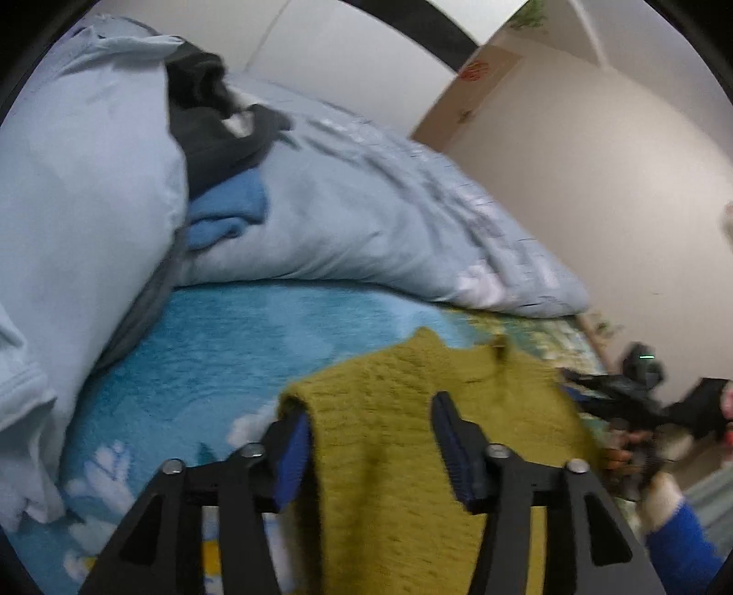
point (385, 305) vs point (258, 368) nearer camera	point (258, 368)
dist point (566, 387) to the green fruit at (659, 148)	not found
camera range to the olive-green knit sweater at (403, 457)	14.5 centimeters
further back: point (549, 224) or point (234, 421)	point (549, 224)
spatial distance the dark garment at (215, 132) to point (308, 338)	16.1 centimeters
